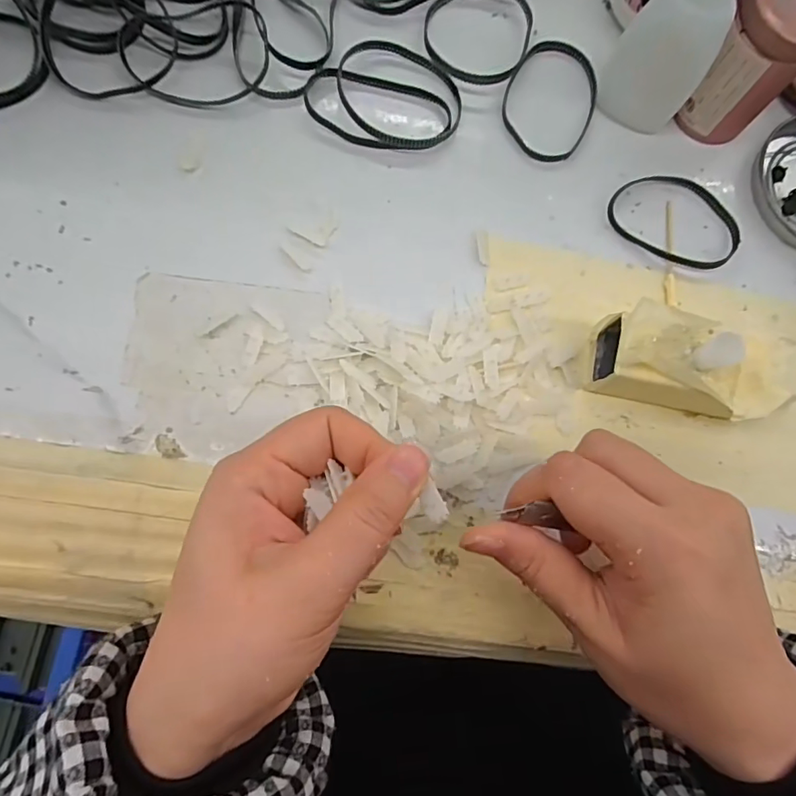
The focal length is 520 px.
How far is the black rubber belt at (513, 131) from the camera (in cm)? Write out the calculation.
Edges: (549, 40), (549, 163)
Actual span: about 6.5 cm
Span in pixels = 163 - 40 = 123 px
Depth = focal length * actual span / span in pixels = 520 * 6.5 / 123 = 27.5 cm
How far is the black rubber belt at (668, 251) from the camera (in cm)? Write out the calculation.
Edges: (615, 191), (737, 251)
Actual span: about 7.1 cm
Span in pixels = sqrt((737 - 615)^2 + (251 - 191)^2) = 136 px
Depth = focal length * actual span / span in pixels = 520 * 7.1 / 136 = 27.1 cm
